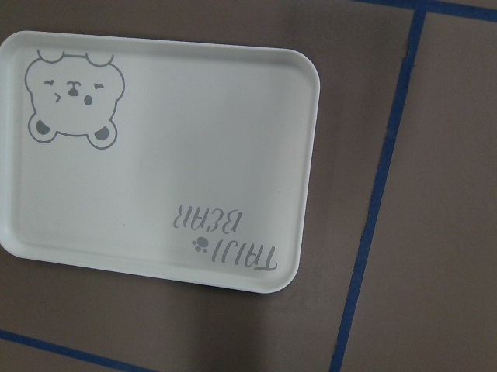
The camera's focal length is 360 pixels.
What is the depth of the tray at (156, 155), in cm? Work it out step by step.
True size: about 22.4 cm
Edge pixels: (145, 275), (161, 41)
Size in pixels = sqrt((161 - 145)^2 + (275 - 41)^2) = 235 px
Depth = focal length * true size / size in pixels = 360 * 22.4 / 235 = 34.3 cm
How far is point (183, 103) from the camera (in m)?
0.337
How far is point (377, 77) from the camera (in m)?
0.315
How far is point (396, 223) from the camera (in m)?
0.328
